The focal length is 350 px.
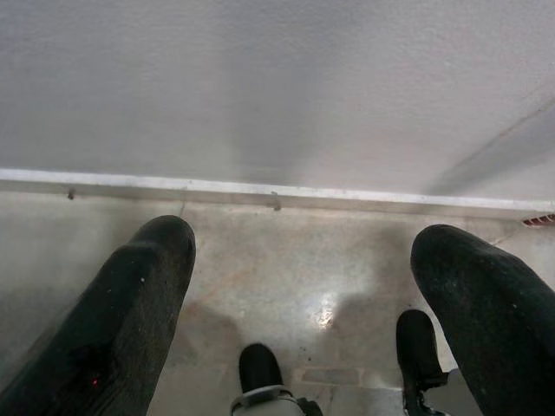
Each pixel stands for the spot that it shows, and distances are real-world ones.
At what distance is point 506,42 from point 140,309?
0.912 feet

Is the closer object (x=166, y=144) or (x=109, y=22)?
(x=109, y=22)

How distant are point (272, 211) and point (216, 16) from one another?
490 mm

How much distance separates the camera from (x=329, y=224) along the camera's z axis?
695 millimetres

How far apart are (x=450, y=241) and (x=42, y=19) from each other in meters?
0.277

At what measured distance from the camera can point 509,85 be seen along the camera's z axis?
0.283m

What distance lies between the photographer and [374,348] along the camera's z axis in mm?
658

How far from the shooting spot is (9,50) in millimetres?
261

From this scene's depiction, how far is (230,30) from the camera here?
234 mm

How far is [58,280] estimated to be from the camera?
64.9 cm

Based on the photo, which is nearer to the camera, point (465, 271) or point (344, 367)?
point (465, 271)

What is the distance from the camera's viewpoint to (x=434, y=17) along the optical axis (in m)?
0.217

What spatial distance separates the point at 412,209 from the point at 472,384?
2.052ft

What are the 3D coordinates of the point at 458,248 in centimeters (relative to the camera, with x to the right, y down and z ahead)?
(4.3, 1.0, 8.5)

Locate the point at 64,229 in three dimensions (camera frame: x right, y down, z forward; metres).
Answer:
(-0.409, 0.041, 0.660)

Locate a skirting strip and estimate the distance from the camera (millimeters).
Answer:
(260, 188), 599 millimeters

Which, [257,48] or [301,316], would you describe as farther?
[301,316]

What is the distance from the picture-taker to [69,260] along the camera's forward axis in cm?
65.3
